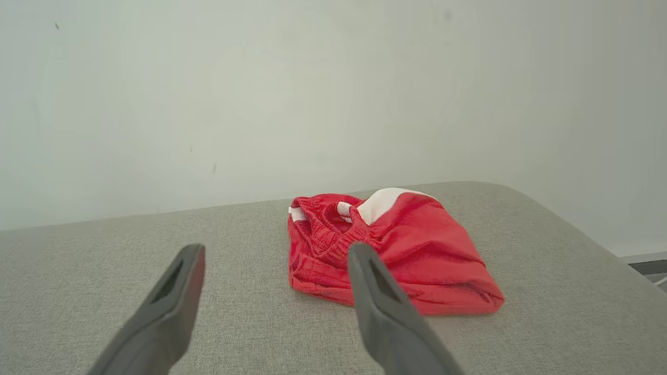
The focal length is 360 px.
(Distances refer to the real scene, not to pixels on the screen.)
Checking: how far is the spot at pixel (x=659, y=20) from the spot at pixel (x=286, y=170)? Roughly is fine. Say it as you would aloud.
sixty-two centimetres
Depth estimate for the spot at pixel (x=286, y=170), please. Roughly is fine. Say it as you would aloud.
sixty-one centimetres
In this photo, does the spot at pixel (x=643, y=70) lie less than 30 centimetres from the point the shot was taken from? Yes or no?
no
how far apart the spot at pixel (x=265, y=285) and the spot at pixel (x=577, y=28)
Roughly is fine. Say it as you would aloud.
sixty centimetres
